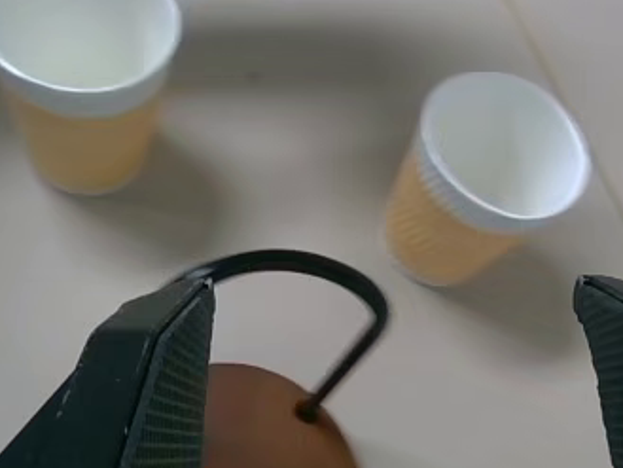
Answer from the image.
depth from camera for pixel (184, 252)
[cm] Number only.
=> 33.9
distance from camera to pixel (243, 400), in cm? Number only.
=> 30.8
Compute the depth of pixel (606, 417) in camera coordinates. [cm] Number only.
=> 9.7
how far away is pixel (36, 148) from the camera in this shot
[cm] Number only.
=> 30.9
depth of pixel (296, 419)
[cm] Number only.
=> 31.0
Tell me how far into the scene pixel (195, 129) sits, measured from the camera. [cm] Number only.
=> 37.0
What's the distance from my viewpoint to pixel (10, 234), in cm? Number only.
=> 32.5
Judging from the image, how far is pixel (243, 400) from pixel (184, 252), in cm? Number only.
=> 7.3
